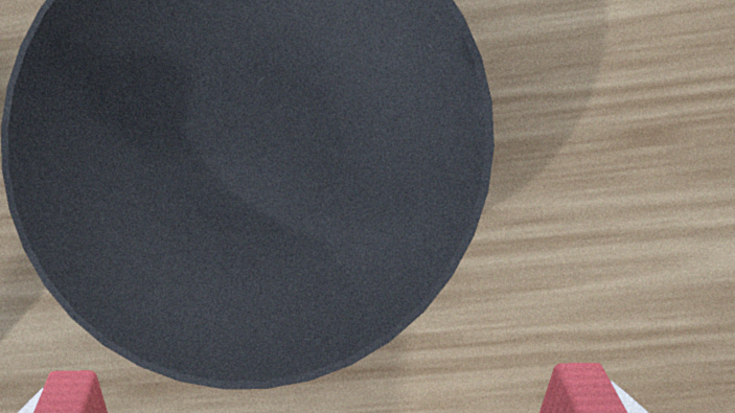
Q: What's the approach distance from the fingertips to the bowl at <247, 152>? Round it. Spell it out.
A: Six inches
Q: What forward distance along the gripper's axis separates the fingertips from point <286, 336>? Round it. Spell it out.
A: Three inches
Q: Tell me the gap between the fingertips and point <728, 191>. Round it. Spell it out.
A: Nine inches
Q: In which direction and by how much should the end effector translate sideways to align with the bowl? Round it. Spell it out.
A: Left: one inch
